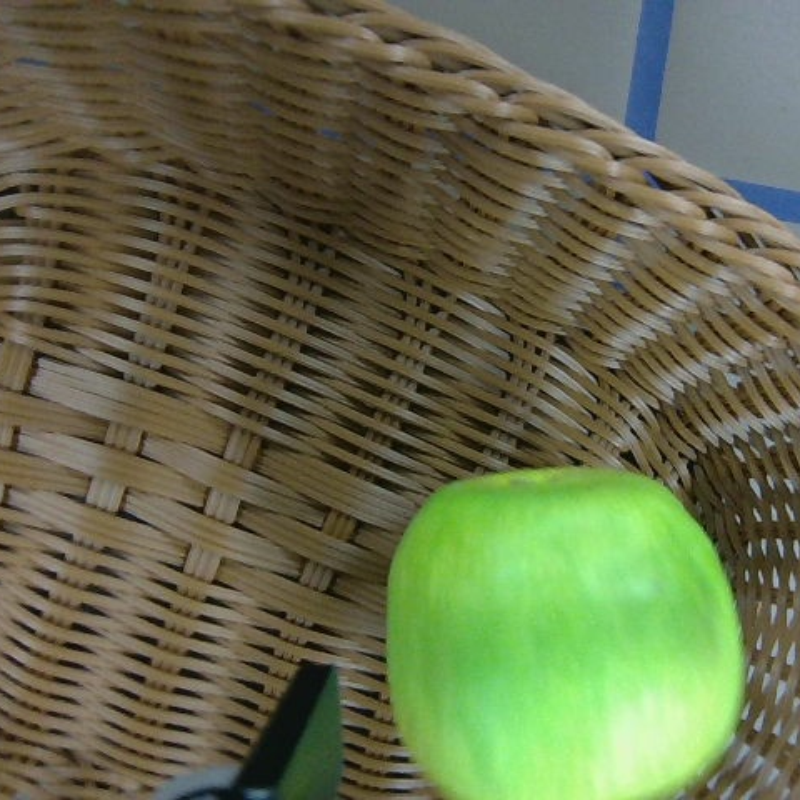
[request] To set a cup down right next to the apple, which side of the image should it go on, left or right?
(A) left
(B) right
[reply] (B)
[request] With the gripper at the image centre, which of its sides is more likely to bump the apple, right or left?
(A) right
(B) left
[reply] (A)
